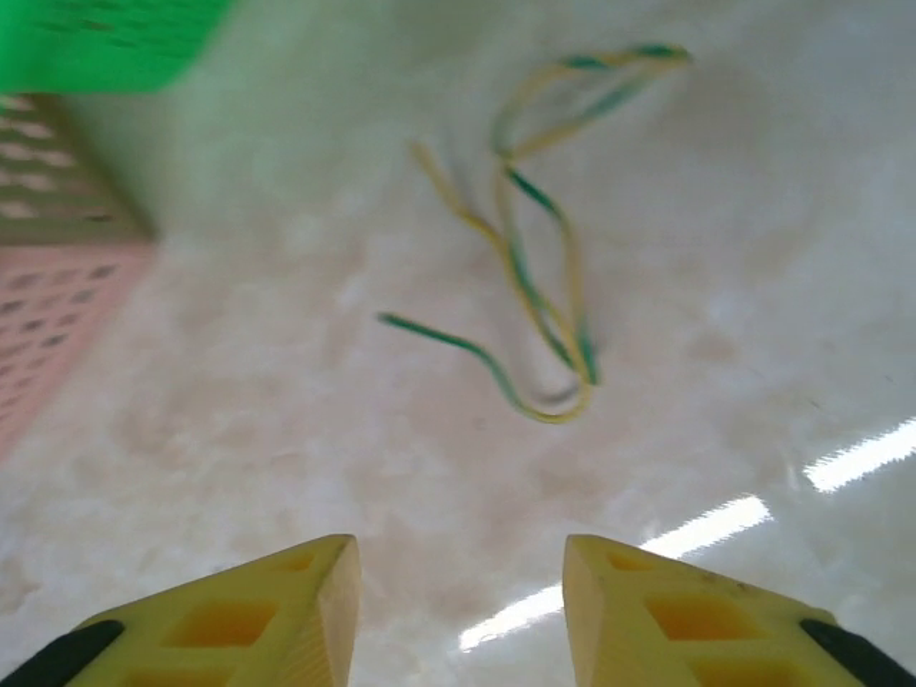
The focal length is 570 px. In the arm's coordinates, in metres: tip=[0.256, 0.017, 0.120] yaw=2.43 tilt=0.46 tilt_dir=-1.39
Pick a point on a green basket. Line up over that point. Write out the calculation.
Green basket: pixel (62, 46)
Spot straight below the gripper: (573, 403)
Offset right in the picture ≈ -0.141 m
Offset up in the picture ≈ 0.110 m
Picture right, in the arm's axes = (cos(yaw), sin(yaw)) = (cos(2.43), sin(2.43)) = (-0.757, 0.653)
Picture up, in the arm's axes = (-sin(yaw), cos(yaw)) = (-0.653, -0.757)
Move = offset right * picture right + offset up * picture up = -0.141 * (-0.757, 0.653) + 0.110 * (-0.653, -0.757) = (0.035, -0.175) m
Goal = tip + move = (0.256, 0.017) + (0.035, -0.175) = (0.291, -0.158) m
Distance to move = sqrt(0.035^2 + (-0.175)^2) = 0.178 m
Lined up to begin with (within 0.02 m)? 0.178 >= 0.02, so no
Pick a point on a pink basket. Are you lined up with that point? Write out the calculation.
Pink basket: pixel (75, 242)
Spot straight below the gripper: (573, 403)
Offset right in the picture ≈ -0.172 m
Offset up in the picture ≈ 0.055 m
Picture right, in the arm's axes = (cos(yaw), sin(yaw)) = (cos(2.43), sin(2.43)) = (-0.757, 0.653)
Picture up, in the arm's axes = (-sin(yaw), cos(yaw)) = (-0.653, -0.757)
Move = offset right * picture right + offset up * picture up = -0.172 * (-0.757, 0.653) + 0.055 * (-0.653, -0.757) = (0.094, -0.154) m
Goal = tip + move = (0.256, 0.017) + (0.094, -0.154) = (0.350, -0.137) m
Distance to move = sqrt(0.094^2 + (-0.154)^2) = 0.180 m
Lined up (within 0.02 m)? 0.180 >= 0.02, so no
